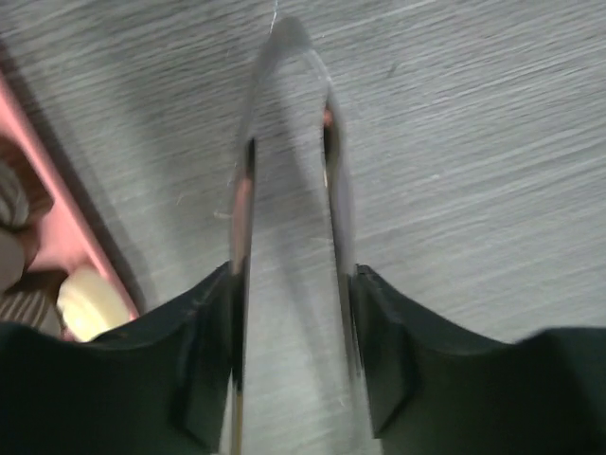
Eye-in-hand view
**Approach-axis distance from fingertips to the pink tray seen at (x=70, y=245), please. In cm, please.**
1.1

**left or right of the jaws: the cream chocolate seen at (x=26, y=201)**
left

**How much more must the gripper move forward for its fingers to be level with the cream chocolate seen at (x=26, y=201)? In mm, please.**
10

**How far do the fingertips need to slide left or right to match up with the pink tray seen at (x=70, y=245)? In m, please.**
left by 0.096

